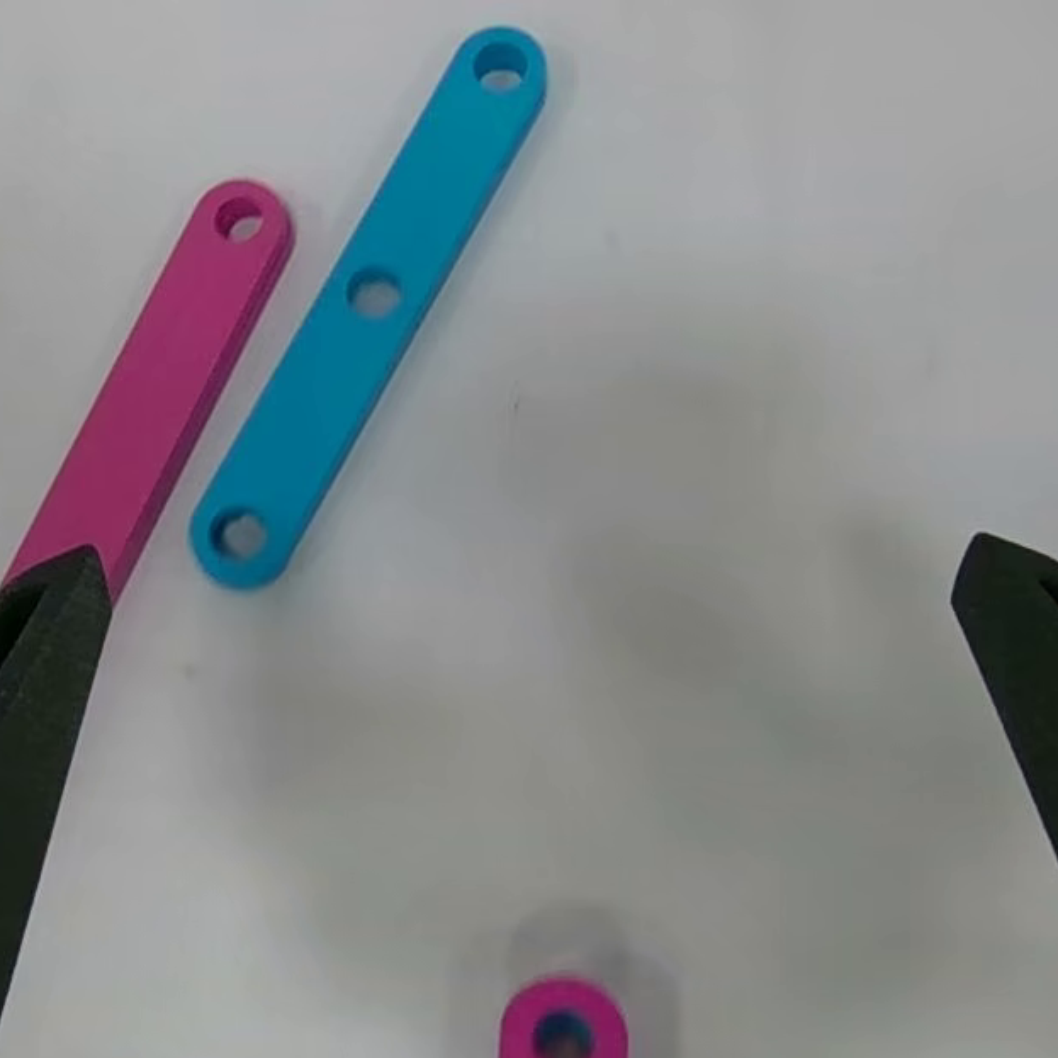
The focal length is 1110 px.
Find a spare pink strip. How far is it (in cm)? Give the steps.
Pixel: (167, 367)
Opposite edges: (109, 372), (206, 421)
Span in pixels = sqrt((206 - 109)^2 + (421 - 372)^2) = 109 px
Real span ≈ 2.0 cm
Distance from the camera = focal length * real span / span in pixels = 1110 * 2.0 / 109 = 20.4 cm
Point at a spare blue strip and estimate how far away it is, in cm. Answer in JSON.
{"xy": [365, 304], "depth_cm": 20.4}
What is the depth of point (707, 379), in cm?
19.9
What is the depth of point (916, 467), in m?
0.192
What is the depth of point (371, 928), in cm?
18.4
